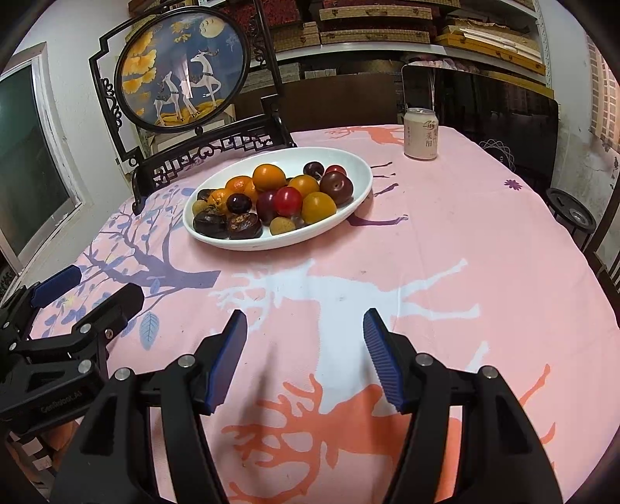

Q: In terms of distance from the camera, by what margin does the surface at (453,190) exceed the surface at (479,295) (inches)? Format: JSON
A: {"value_in": 4.7}
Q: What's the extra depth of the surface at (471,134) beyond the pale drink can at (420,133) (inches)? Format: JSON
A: {"value_in": 49.6}
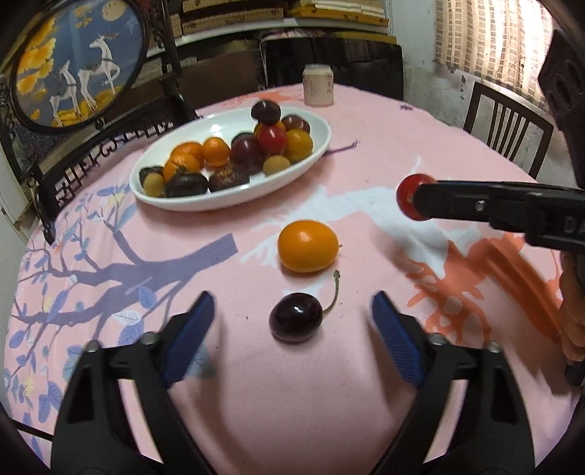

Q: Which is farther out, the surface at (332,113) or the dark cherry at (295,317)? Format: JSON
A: {"value": "surface at (332,113)"}
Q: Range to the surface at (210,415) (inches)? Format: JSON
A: {"value_in": 3.5}
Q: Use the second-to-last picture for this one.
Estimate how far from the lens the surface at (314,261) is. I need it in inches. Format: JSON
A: {"value_in": 8.9}
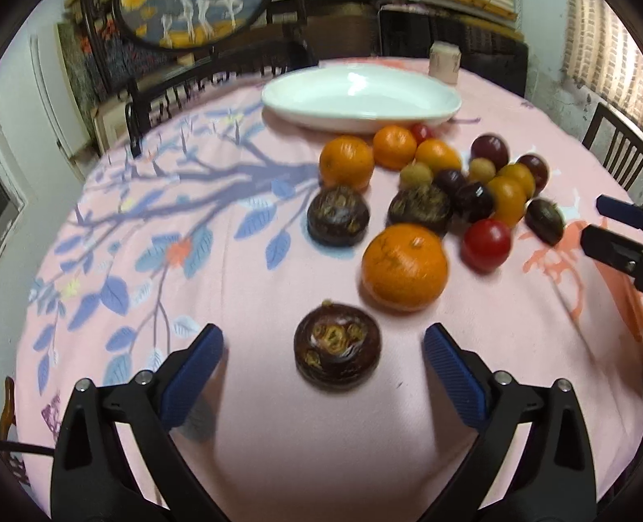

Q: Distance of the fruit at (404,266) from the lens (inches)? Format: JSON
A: {"value_in": 4.2}
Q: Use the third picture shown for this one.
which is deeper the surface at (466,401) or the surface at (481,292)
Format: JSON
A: {"value": "surface at (481,292)"}
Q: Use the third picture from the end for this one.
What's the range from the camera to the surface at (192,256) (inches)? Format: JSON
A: {"value_in": 10.4}
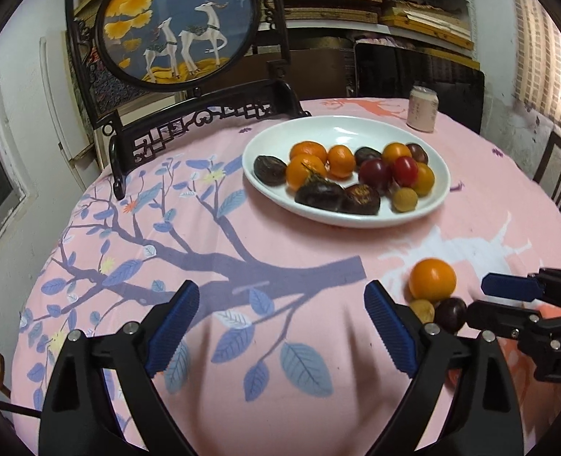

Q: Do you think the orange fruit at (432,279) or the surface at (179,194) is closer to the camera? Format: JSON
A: {"value": "orange fruit at (432,279)"}
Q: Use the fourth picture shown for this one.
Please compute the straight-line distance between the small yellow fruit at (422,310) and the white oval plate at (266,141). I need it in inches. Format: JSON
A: {"value_in": 10.6}
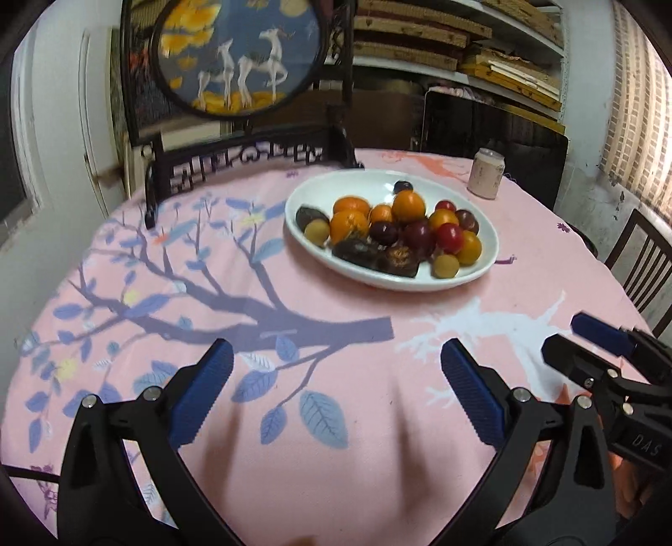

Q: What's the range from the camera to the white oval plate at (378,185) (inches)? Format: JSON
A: {"value_in": 14.9}
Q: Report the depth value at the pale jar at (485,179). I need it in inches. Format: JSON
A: {"value_in": 16.0}
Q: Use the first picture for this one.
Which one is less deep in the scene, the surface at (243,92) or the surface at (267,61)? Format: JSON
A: {"value": "surface at (267,61)"}
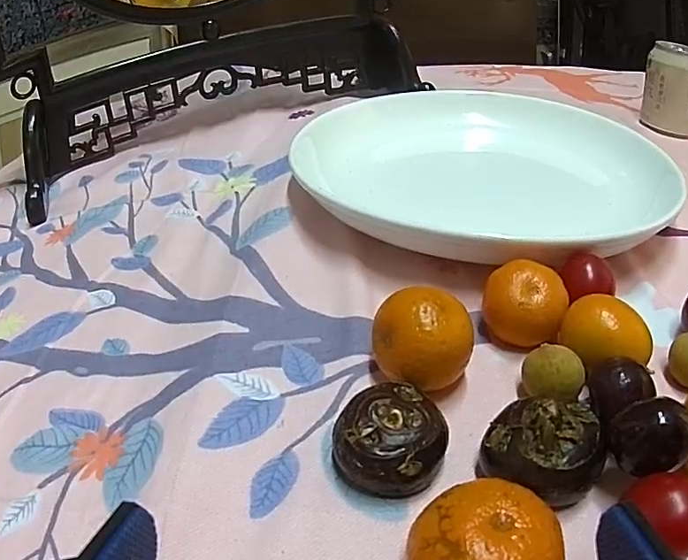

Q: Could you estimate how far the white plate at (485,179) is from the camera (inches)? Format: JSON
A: {"value_in": 14.1}
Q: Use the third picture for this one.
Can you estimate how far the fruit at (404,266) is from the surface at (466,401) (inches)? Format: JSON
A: {"value_in": 2.5}
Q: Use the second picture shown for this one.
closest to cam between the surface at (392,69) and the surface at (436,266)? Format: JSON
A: {"value": "surface at (436,266)"}
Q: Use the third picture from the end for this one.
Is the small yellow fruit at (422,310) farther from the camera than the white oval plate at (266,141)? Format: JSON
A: {"value": false}
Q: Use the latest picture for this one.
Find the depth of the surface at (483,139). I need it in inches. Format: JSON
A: {"value_in": 16.2}
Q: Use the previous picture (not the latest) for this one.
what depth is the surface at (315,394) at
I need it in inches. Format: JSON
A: {"value_in": 6.2}
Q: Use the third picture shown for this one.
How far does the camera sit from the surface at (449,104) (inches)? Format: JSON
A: {"value_in": 9.5}
